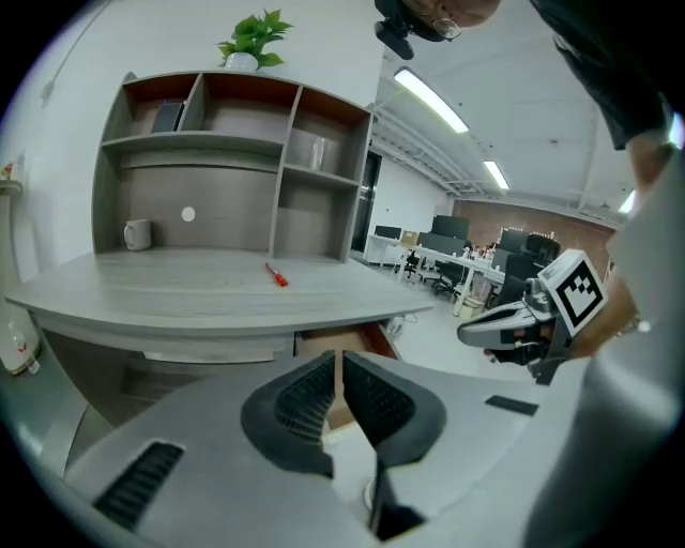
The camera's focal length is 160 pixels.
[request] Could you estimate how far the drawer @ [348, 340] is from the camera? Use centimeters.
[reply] 35.2 centimeters
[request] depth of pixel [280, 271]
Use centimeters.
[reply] 36.6 centimeters
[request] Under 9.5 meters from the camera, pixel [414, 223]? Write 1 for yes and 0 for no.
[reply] 1
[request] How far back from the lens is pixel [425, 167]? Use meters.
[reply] 3.354 meters
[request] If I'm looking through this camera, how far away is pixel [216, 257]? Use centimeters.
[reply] 37.5 centimeters
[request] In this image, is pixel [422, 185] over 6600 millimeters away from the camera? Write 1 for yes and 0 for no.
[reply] 0
